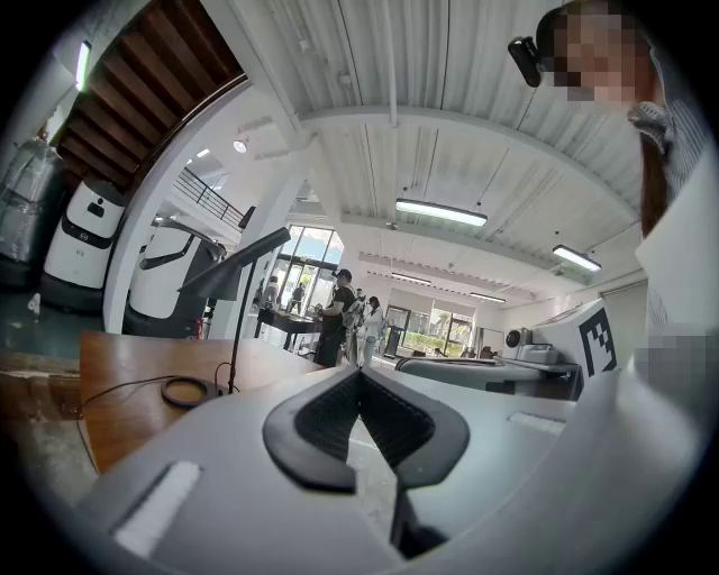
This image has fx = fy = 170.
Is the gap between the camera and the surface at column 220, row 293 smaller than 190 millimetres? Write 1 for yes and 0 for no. 0
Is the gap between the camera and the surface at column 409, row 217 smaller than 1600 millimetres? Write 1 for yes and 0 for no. 0
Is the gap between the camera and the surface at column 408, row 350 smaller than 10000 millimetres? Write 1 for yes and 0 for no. 1
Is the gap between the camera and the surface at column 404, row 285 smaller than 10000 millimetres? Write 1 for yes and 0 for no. 1
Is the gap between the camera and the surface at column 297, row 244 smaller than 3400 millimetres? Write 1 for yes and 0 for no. 0
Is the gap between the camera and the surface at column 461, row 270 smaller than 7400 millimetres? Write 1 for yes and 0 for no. 1
